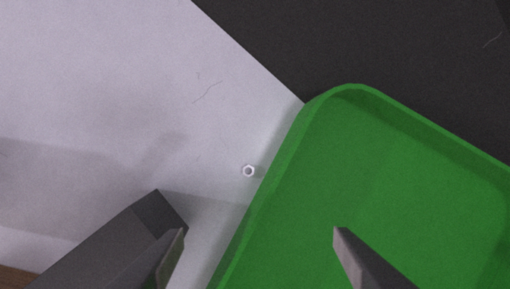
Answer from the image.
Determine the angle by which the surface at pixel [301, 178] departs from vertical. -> 90 degrees
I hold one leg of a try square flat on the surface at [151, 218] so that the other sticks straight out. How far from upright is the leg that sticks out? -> 90 degrees
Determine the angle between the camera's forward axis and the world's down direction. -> 5 degrees
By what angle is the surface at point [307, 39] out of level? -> 0 degrees
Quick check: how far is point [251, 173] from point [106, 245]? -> 114 mm
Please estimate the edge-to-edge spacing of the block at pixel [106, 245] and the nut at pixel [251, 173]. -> 65 mm
